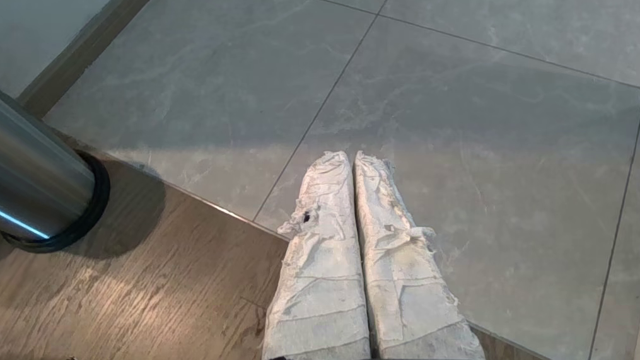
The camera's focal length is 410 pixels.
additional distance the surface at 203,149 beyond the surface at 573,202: 11 cm.
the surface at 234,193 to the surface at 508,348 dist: 56 cm.
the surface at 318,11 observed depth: 104 cm.
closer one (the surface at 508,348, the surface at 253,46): The surface at 508,348.
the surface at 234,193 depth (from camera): 81 cm.
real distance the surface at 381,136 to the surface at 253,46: 40 cm.
